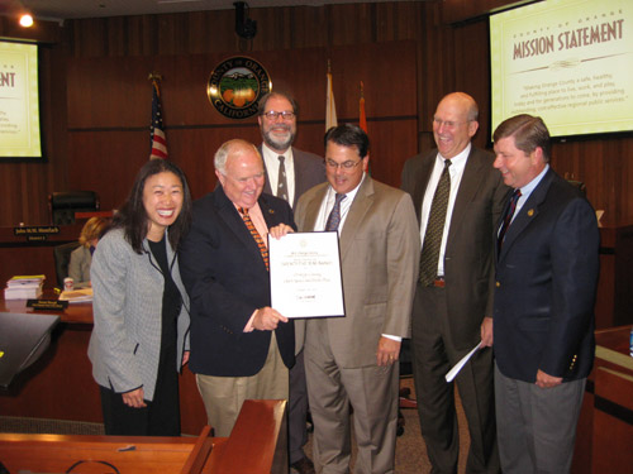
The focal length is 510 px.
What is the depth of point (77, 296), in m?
3.474
